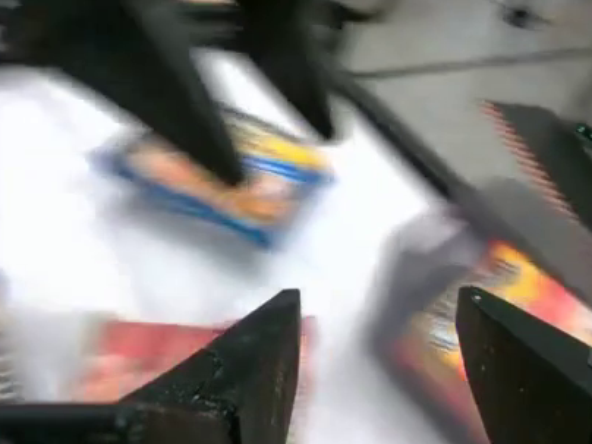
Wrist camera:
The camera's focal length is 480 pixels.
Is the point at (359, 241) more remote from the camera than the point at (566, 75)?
No.

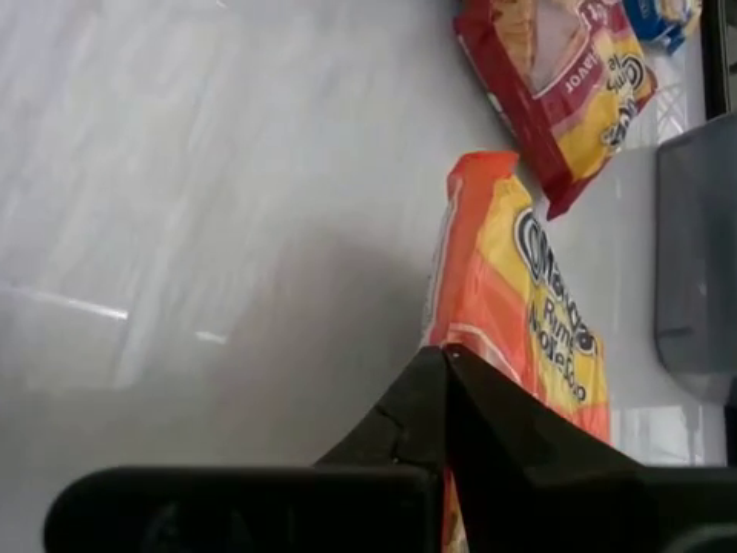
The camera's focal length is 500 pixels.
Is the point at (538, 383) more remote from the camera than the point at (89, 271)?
Yes.

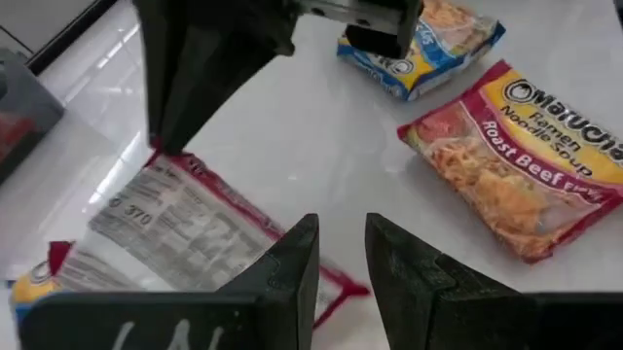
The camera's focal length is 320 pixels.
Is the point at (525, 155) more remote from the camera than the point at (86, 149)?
No.

